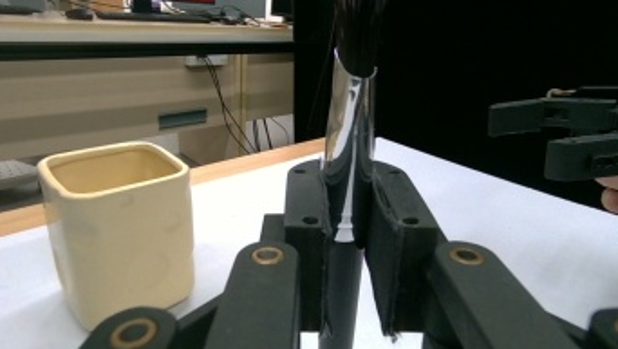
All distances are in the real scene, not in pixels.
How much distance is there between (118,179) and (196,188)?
0.18 meters

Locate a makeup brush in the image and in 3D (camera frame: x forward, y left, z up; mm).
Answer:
(353, 109), at (85, -10, 14)

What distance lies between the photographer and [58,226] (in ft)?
0.77

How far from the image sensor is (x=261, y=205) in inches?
18.08

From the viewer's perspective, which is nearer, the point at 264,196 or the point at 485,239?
the point at 485,239

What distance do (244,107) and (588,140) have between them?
1.66 m

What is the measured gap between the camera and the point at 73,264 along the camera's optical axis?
238 mm

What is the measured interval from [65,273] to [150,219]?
72mm

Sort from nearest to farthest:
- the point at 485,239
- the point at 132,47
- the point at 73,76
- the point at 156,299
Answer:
1. the point at 156,299
2. the point at 485,239
3. the point at 132,47
4. the point at 73,76

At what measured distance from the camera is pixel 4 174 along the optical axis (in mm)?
1592

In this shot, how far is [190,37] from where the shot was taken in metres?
1.24

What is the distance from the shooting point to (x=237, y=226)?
40.9 cm

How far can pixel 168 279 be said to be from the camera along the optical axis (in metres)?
0.28

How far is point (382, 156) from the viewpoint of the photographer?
0.65 m

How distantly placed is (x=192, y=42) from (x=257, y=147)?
2.778 feet

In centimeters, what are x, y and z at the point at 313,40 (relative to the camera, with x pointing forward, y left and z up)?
(154.6, -1.7, 53.1)

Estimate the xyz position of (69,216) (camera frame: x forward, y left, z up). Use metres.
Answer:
(0.221, 0.138, -0.024)

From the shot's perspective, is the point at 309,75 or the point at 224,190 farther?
the point at 309,75
